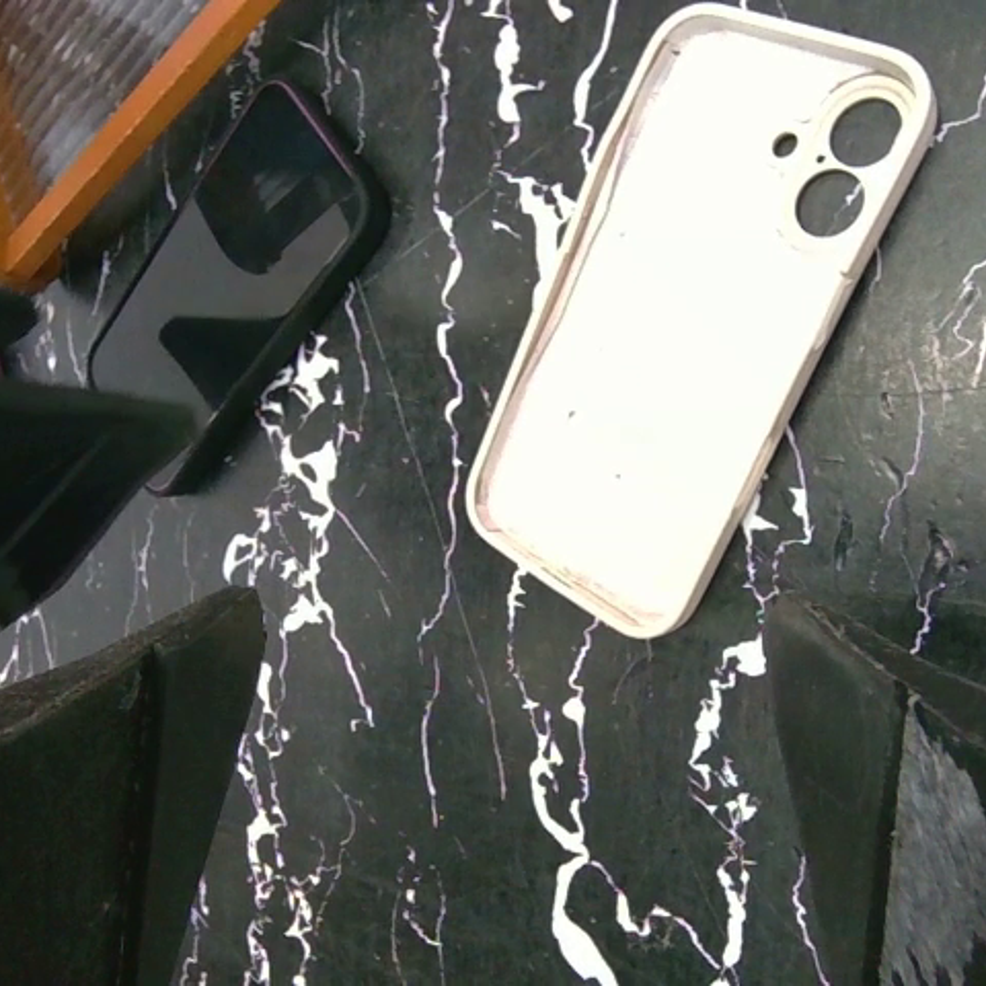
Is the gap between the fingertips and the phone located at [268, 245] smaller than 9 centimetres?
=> no
